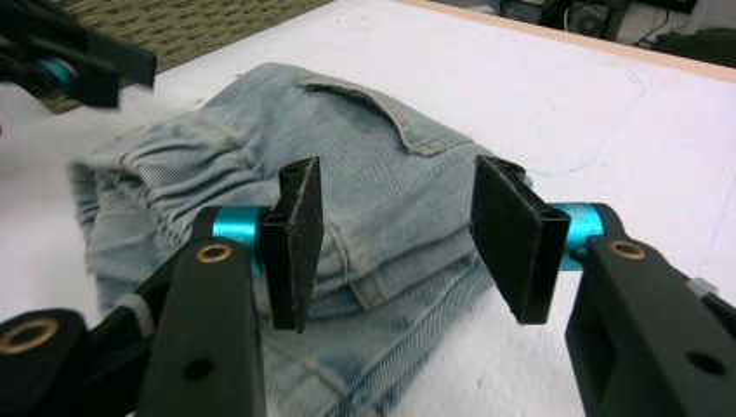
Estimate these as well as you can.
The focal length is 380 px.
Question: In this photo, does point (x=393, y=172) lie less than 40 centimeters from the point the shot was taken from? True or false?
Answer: True.

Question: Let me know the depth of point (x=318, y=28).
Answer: Somewhere near 43 centimeters.

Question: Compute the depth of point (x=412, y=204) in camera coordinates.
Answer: Close to 16 centimeters.

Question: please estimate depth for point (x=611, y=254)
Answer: Somewhere near 7 centimeters.

